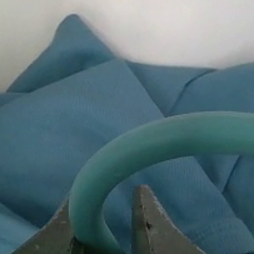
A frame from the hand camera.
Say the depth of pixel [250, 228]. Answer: About 25.7 centimetres.
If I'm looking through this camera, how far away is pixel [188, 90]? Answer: About 28.5 centimetres.
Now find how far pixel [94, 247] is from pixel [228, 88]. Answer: About 19.6 centimetres.
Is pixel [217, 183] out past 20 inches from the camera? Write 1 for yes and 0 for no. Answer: 0
